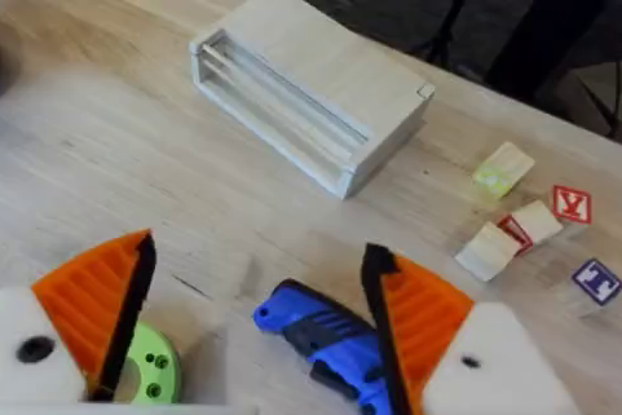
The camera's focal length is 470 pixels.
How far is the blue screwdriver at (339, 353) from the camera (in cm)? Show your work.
True span ≈ 5.1 cm
Opposite edges: (319, 381), (364, 321)
Span in pixels = √((364 − 319)² + (381 − 321)²) = 75 px
Distance from the camera = focal length × true span ÷ span in pixels = 470 × 5.1 ÷ 75 = 32.0 cm
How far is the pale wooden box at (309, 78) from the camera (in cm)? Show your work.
True span ≈ 12.1 cm
Opposite edges: (262, 139), (347, 30)
Span in pixels = √((347 − 262)² + (139 − 30)²) = 138 px
Distance from the camera = focal length × true span ÷ span in pixels = 470 × 12.1 ÷ 138 = 41.2 cm
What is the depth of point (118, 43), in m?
0.48
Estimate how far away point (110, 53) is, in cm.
47.2
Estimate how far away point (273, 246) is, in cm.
38.5
